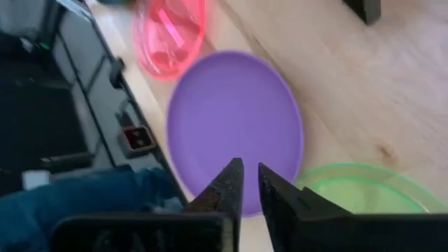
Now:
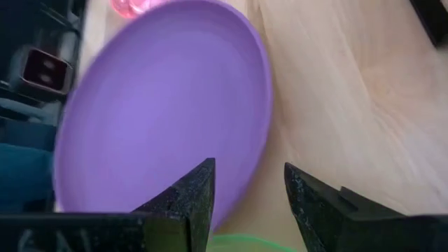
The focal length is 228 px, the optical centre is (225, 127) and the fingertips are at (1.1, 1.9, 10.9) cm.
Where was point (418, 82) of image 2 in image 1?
[365, 50]
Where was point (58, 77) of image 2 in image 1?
[145, 137]
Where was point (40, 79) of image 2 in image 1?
[138, 144]
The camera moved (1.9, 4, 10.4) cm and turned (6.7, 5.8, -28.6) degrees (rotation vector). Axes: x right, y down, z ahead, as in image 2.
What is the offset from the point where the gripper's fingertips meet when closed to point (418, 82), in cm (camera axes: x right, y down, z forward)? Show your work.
Match in image 1: (365, 50)
Lens distortion: small
Corrected for the turn = (365, 50) rotated by (-6.7, -5.8, 28.6) degrees = (346, 146)
Parallax in x = 346 - 418 = -72 px
Pixels from centre = 346 - 225 = 121 px
Depth = (focal length * move right - pixels from centre * move ahead) / parallax = (228 * 1.9 - 121 * 10.4) / (-72) = (433.2 - 1258.4) / (-72) = -825.2 / (-72) = 11.5 cm
Right of the camera ~ 9.9 cm
Down from the camera ~ -2.3 cm
From the fingertips = (right, down, depth) - fingertips = (9.9, -2.3, 11.5) - (1.1, 1.9, 10.9) = (8.8, -4.2, 0.6) cm
Between the fingers? no
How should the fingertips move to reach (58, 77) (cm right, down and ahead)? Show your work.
Match in image 1: (145, 137)
Lens distortion: small
Corrected for the turn = (145, 137) rotated by (-6.7, -5.8, 28.6) degrees = (117, 117)
Parallax in x = 117 - 58 = 59 px
Pixels from centre = 117 - 225 = -108 px
Depth = (focal length * move right - pixels from centre * move ahead) / parallax = (228 * 1.9 - (-108) * 10.4) / 59 = (433.2 - (-1123.2)) / 59 = 1556.4 / 59 = 26.4 cm
Right of the camera ~ -19.6 cm
Down from the camera ~ -5.9 cm
From the fingertips = (right, down, depth) - fingertips = (-19.6, -5.9, 26.4) - (1.1, 1.9, 10.9) = (-20.7, -7.8, 15.5) cm
Between the fingers? no
